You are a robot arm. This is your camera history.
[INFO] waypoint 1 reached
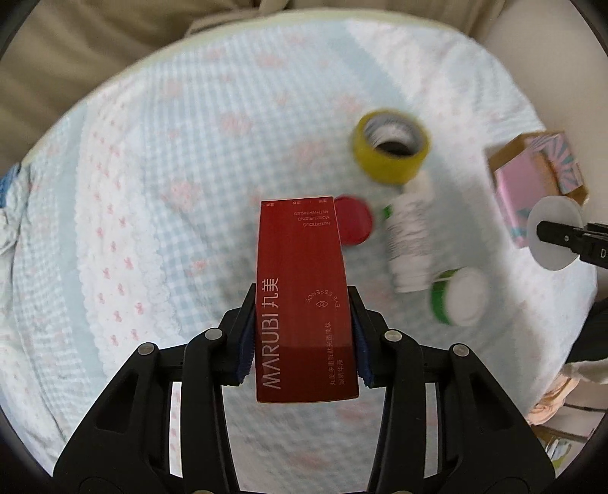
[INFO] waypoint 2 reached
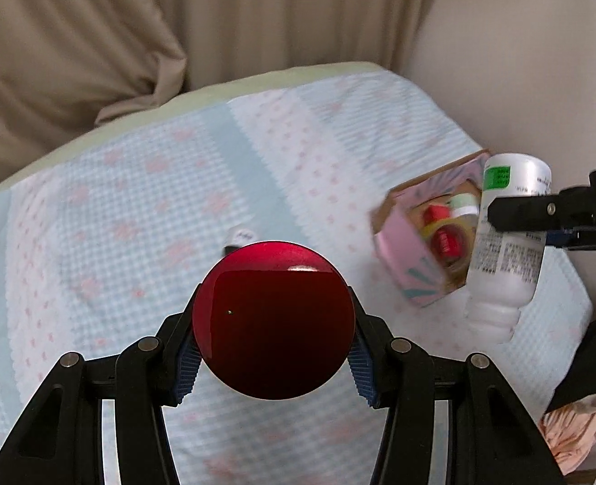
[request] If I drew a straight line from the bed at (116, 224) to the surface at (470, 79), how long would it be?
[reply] 105.6 centimeters
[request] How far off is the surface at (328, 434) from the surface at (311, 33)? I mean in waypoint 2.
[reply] 99.6 centimeters
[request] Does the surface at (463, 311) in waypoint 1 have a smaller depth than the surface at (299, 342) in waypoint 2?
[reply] no
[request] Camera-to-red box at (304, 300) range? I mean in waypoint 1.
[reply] 9.0 centimeters
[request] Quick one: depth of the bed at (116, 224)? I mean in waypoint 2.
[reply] 41.7 centimeters
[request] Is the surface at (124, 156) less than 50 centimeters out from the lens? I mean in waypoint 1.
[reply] yes
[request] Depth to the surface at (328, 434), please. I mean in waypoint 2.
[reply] 30.8 centimeters
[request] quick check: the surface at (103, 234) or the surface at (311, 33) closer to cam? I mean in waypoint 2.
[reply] the surface at (103, 234)
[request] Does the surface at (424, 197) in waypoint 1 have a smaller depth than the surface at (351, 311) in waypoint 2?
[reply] no
